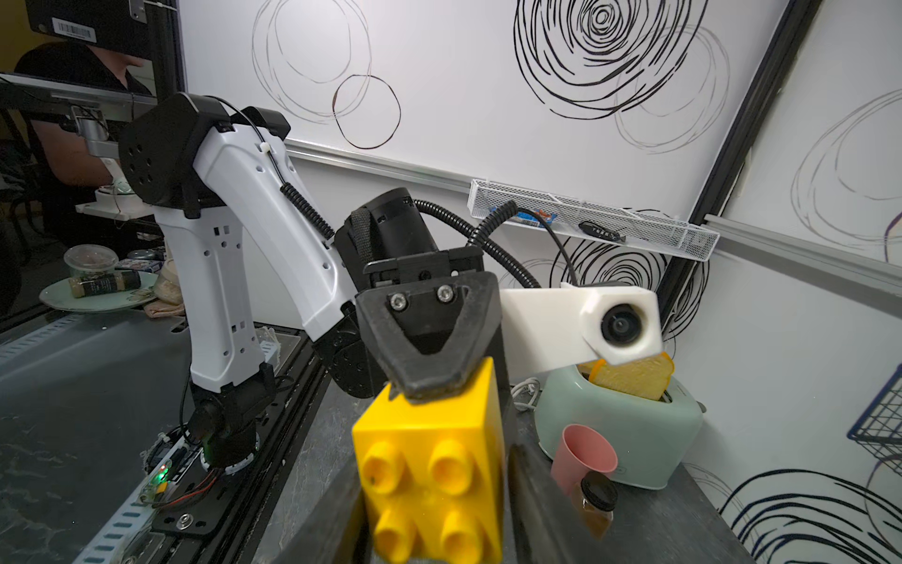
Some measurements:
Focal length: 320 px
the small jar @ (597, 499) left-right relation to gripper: Right
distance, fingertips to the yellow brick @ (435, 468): 3.2 cm
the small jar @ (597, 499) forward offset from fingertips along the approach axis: 17.9 cm
